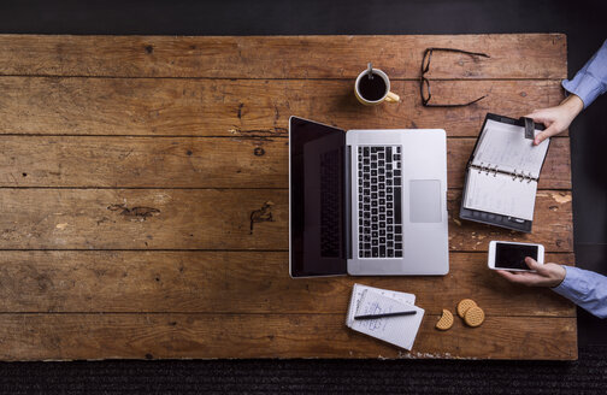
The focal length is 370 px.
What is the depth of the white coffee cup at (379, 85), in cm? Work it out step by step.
Opposite edges: (354, 95), (399, 95)
True size ~ 15.1 cm
Apparent size = 399 - 354 = 45 px
Depth = focal length * true size / apparent size = 370 * 15.1 / 45 = 124.2 cm
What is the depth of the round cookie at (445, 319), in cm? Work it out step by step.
Opposite edges: (449, 310), (439, 330)
True size ~ 7.7 cm
Apparent size = sqrt((449 - 439)**2 + (330 - 310)**2) = 22 px
Depth = focal length * true size / apparent size = 370 * 7.7 / 22 = 129.5 cm
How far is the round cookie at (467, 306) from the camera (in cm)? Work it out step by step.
Opposite edges: (457, 314), (474, 300)
True size ~ 7.4 cm
Apparent size = sqrt((474 - 457)**2 + (314 - 300)**2) = 22 px
Depth = focal length * true size / apparent size = 370 * 7.4 / 22 = 124.5 cm
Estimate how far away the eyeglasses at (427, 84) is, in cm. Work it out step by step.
Opposite edges: (419, 94), (487, 94)
True size ~ 24.2 cm
Apparent size = 487 - 419 = 68 px
Depth = focal length * true size / apparent size = 370 * 24.2 / 68 = 131.7 cm
